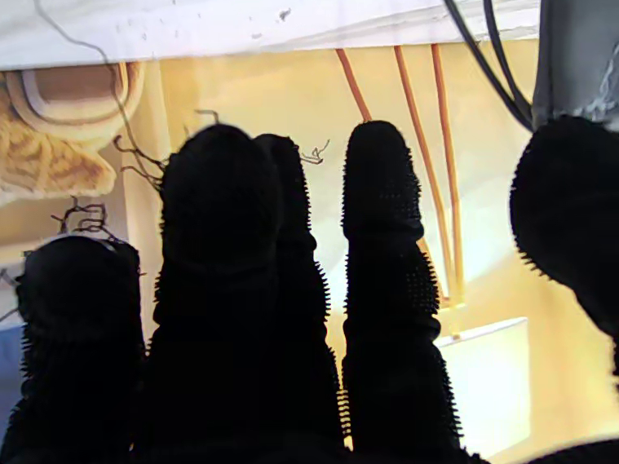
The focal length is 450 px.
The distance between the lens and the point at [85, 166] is 0.45 m.
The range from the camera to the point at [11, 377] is 0.42 m.
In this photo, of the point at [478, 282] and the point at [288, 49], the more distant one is the point at [478, 282].
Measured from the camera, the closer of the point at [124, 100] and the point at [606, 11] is the point at [606, 11].
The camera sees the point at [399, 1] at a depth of 0.44 m.
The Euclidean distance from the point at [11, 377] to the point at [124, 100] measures 0.30 m.
